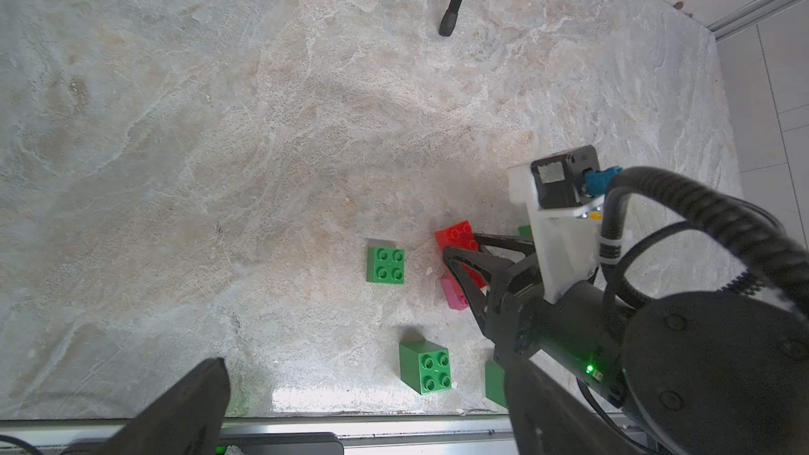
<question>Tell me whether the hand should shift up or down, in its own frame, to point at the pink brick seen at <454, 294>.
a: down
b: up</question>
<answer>a</answer>
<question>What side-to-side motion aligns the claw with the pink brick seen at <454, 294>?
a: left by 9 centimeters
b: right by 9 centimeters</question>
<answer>b</answer>
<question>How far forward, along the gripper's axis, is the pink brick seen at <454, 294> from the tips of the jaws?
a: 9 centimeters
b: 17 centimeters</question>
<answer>b</answer>
